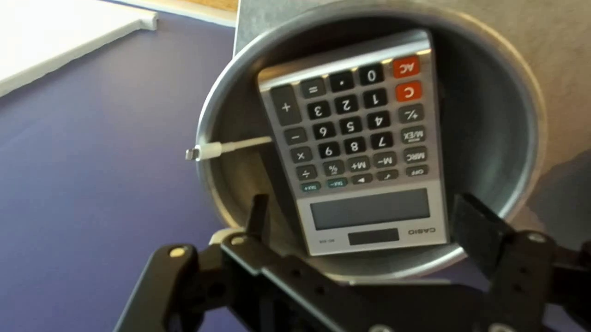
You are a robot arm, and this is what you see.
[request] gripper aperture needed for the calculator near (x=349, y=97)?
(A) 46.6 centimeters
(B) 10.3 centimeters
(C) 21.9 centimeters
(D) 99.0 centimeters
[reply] (B) 10.3 centimeters
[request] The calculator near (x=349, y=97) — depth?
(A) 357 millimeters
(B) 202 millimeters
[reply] (B) 202 millimeters
